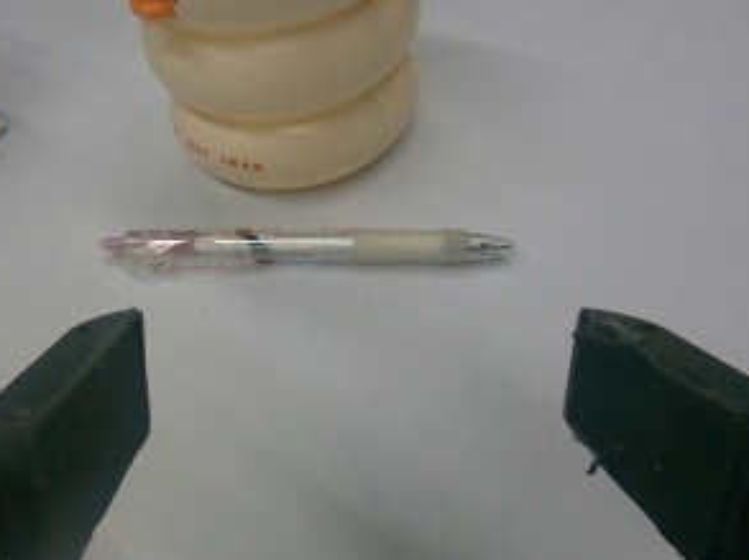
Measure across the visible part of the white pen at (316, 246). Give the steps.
True span ≈ 14.6 cm
Endpoints: (108, 251), (512, 242)
Span in pixels = √((512 − 108)² + (251 − 242)²) = 404 px
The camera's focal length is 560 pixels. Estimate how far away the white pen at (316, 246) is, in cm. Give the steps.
Distance = focal length × true span / span in pixels = 560 × 14.6 / 404 = 20.2 cm
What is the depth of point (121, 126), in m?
0.262
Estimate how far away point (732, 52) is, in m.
0.231
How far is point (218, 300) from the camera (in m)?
0.193
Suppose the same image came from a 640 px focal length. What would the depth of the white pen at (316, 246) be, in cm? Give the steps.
Distance = focal length × true span / span in pixels = 640 × 14.6 / 404 = 23.1 cm
